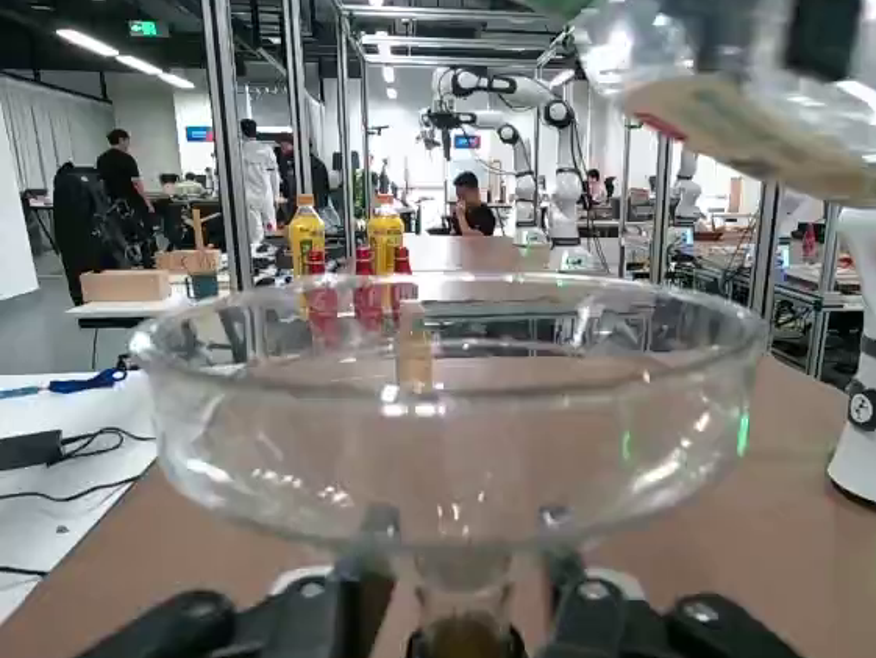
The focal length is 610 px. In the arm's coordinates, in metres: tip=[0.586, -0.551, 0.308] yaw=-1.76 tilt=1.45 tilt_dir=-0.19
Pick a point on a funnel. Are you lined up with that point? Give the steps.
Funnel: at (453, 457)
Going straight down, the gripper lands: below the image
Error right in the image: about 0.003 m
Error up in the image: about -0.058 m (measured parallel to the ground, though from here the point appears above the landing spot)
Image right, in the arm's axes = (cos(yaw), sin(yaw)) = (cos(-1.76), sin(-1.76)) = (-0.188, -0.982)
Image up, in the arm's axes = (-sin(yaw), cos(yaw)) = (0.982, -0.188)
Move = error right * image right + error up * image up = 0.003 * (-0.188, -0.982) + (-0.058) * (0.982, -0.188) = (-0.058, 0.008) m
Target = tip + move = (0.586, -0.551) + (-0.058, 0.008) = (0.528, -0.543) m
Length of the move = sqrt((-0.058)^2 + 0.008^2) = 0.059 m
Lined up (within 0.02 m)? 0.059 >= 0.02, so no
